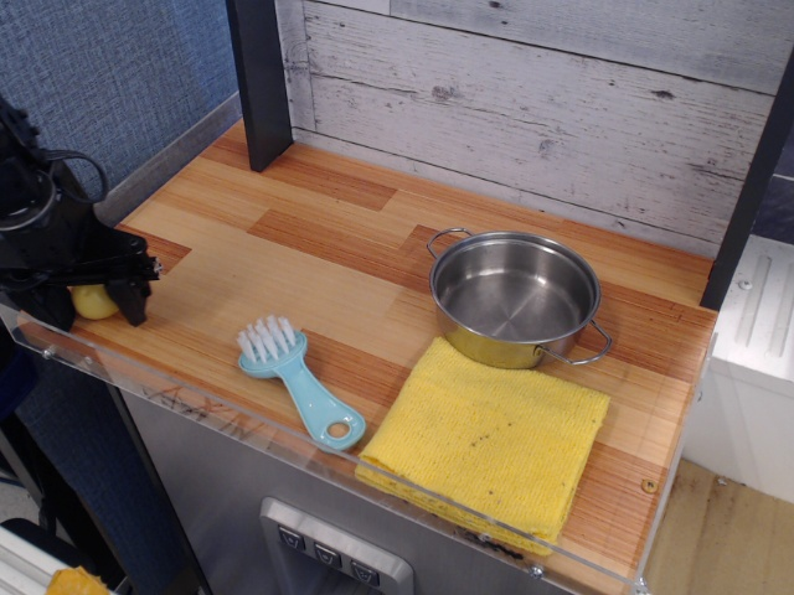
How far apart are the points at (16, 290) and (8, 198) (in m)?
0.079
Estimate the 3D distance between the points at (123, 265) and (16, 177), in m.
0.079
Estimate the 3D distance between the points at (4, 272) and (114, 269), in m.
0.064
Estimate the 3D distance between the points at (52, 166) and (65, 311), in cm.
11.2
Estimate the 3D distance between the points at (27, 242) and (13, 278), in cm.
4.7
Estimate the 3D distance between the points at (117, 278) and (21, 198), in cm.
7.0
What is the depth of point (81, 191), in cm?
42.4
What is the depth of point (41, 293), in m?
0.446
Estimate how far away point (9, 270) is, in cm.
42.9
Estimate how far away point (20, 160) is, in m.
0.368
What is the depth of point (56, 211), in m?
0.396
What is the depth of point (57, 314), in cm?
46.2
